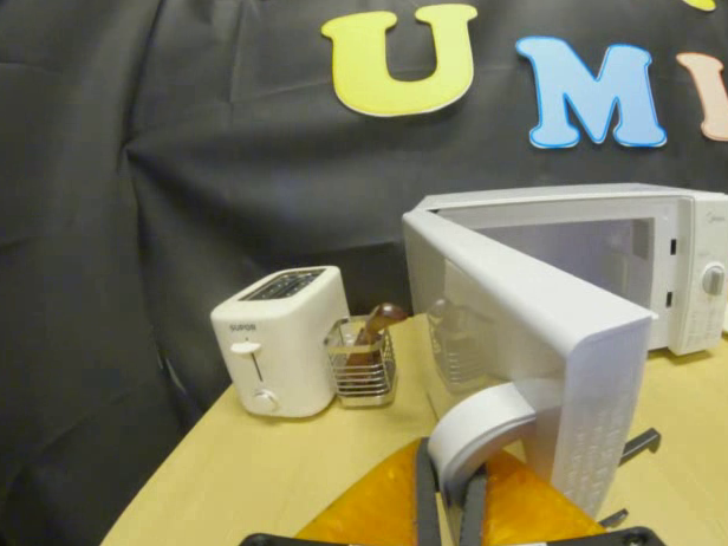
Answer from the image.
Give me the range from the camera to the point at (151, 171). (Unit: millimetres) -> Depth: 765 millimetres.
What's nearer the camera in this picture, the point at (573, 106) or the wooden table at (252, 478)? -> The wooden table at (252, 478) is closer.
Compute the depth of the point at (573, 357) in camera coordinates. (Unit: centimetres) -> Somewhere near 8.3 centimetres.
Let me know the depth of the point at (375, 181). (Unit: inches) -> Roughly 29.3 inches.
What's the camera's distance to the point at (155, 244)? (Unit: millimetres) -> About 808 millimetres.
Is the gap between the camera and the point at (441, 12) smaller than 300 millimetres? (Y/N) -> N
